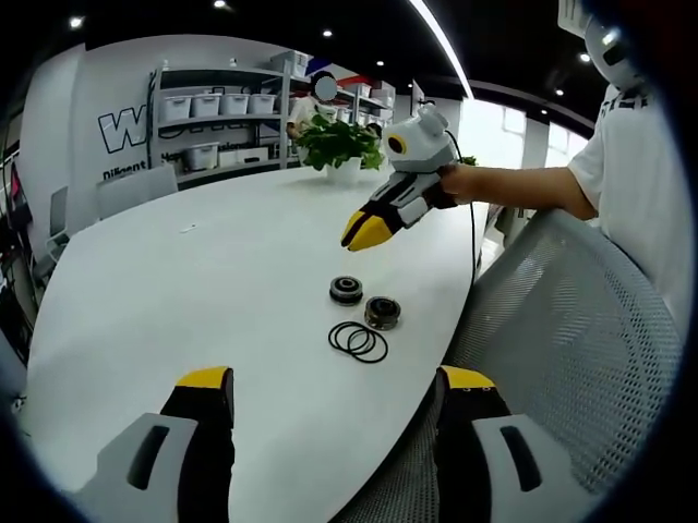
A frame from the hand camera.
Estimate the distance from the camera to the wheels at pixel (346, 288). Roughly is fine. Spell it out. twenty-nine centimetres
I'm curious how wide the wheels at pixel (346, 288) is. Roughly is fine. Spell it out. four centimetres
